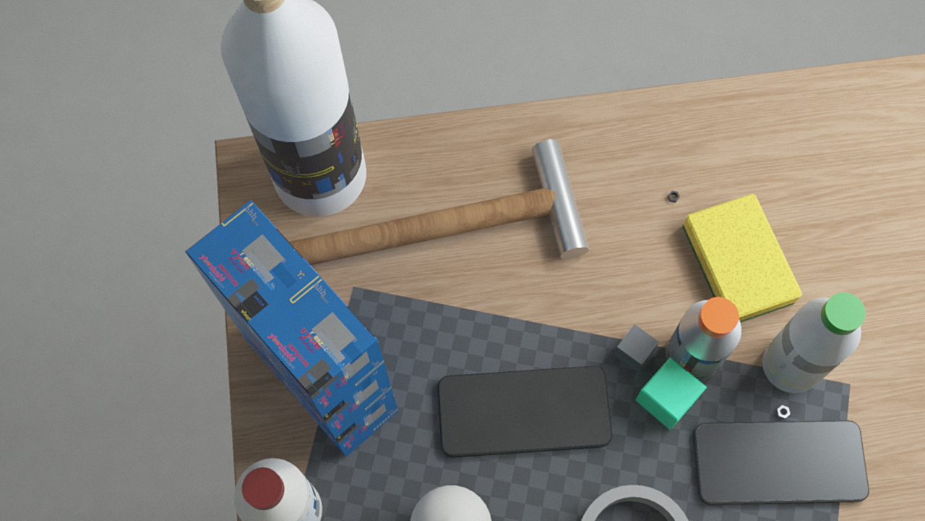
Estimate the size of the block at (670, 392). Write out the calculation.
Physical size ~ 4.8 cm
Opposite edges: (652, 414), (688, 372)
Apparent size = sqrt((688 - 652)**2 + (414 - 372)**2) = 55 px
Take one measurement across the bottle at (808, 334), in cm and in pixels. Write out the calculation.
Physical size ~ 5.0 cm
Opposite edges: (792, 317), (838, 364)
Apparent size = sqrt((838 - 792)**2 + (364 - 317)**2) = 66 px
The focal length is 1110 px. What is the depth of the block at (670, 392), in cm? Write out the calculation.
Distance = focal length * physical size / apparent size = 1110 * 4.8 / 55 = 96.9 cm
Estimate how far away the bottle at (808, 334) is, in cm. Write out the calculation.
Distance = focal length * physical size / apparent size = 1110 * 5.0 / 66 = 84.1 cm
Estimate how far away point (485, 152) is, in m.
1.061
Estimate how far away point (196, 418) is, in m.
1.925
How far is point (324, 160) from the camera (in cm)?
93.8
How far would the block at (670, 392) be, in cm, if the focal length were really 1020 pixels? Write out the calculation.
Distance = focal length * physical size / apparent size = 1020 * 4.8 / 55 = 89.0 cm
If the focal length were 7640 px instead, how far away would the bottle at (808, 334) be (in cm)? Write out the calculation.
Distance = focal length * physical size / apparent size = 7640 * 5.0 / 66 = 578.8 cm
